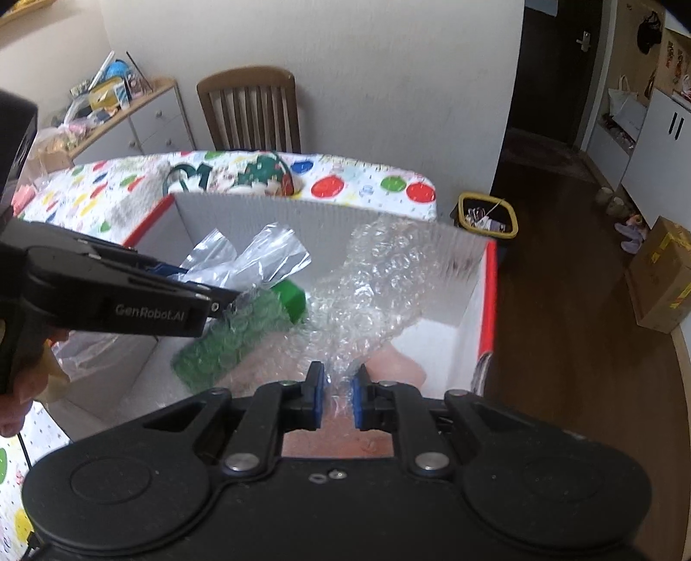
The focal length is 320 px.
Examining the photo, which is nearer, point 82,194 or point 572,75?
point 82,194

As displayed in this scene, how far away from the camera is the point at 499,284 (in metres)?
1.22

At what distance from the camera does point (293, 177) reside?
1.447ft

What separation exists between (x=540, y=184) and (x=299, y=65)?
1643 millimetres

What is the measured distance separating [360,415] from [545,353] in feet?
4.00

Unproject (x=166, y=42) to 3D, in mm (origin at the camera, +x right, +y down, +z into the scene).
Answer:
(-686, -1003, 844)

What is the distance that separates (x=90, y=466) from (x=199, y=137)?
1.50 m

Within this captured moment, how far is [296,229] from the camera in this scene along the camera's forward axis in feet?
0.82

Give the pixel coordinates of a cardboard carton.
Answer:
[665, 272]

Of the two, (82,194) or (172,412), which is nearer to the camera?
(172,412)

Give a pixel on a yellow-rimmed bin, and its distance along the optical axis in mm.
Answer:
[488, 216], 1134 mm

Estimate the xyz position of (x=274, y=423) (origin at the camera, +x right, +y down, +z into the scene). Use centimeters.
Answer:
(-1.5, 3.1, 7.2)

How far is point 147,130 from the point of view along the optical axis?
36.94 inches

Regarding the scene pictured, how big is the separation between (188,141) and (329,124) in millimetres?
642

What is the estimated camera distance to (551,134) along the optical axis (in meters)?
2.05

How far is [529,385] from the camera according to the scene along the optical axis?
3.119 feet

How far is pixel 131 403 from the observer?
0.24 metres

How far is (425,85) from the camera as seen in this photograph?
2.894 ft

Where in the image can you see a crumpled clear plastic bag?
(255,255)
